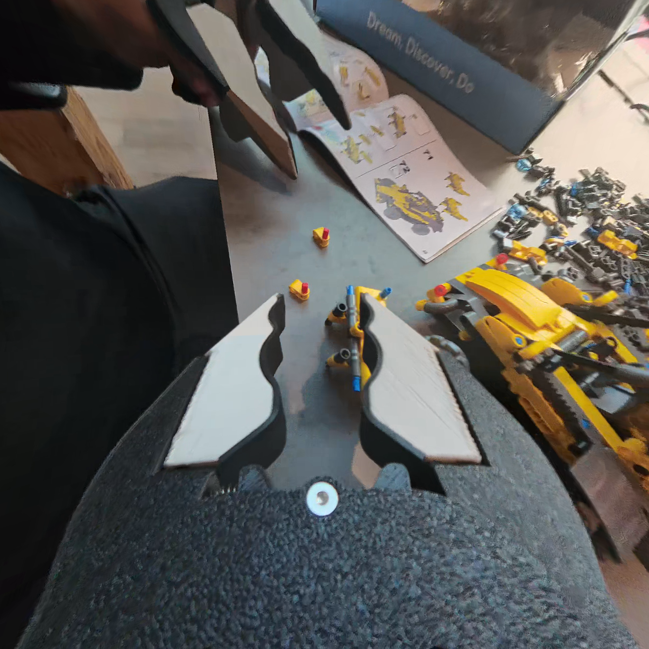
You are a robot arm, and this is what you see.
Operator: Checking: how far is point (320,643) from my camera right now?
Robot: 0.036 m
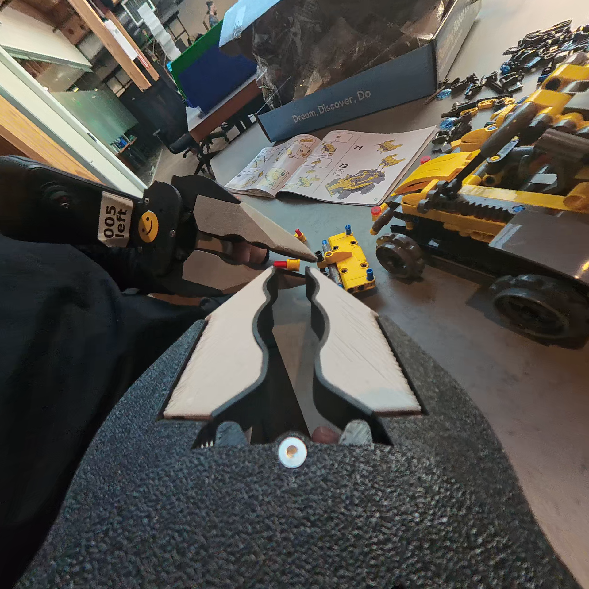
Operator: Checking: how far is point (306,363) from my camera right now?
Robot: 0.193 m
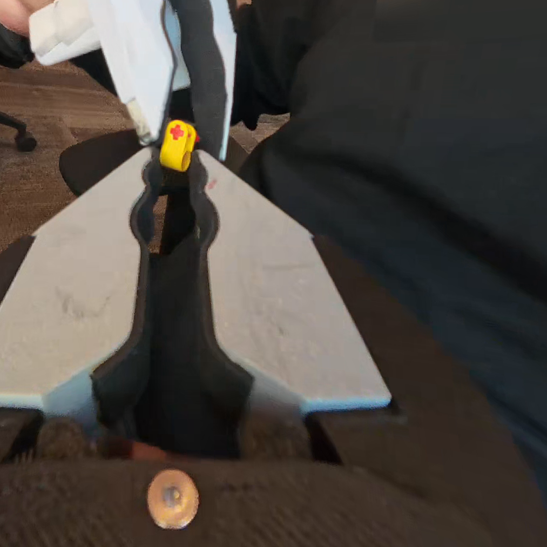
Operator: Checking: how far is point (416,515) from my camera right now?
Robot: 0.059 m
